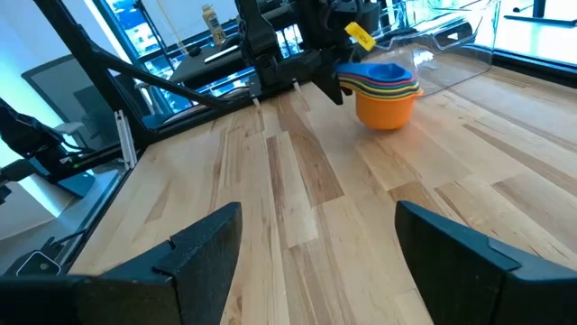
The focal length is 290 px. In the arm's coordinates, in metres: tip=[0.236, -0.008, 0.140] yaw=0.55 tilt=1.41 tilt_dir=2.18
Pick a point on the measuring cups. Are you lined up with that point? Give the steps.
Measuring cups: at (387, 93)
Where the gripper would land if lowered vertically: below the picture
Offset right in the picture ≈ 0.090 m
Offset up in the picture ≈ 0.291 m
Picture right, in the arm's axes = (cos(yaw), sin(yaw)) = (cos(0.55), sin(0.55)) = (0.853, 0.523)
Picture up, in the arm's axes = (-sin(yaw), cos(yaw)) = (-0.523, 0.853)
Move = offset right × picture right + offset up × picture up = 0.090 × (0.853, 0.523) + 0.291 × (-0.523, 0.853) = (-0.075, 0.295) m
Goal = tip + move = (0.236, -0.008) + (-0.075, 0.295) = (0.161, 0.287) m
Length of the move = √((-0.075)² + 0.295²) = 0.304 m
Lined up (within 0.02 m)? 0.304 ≥ 0.02, so no
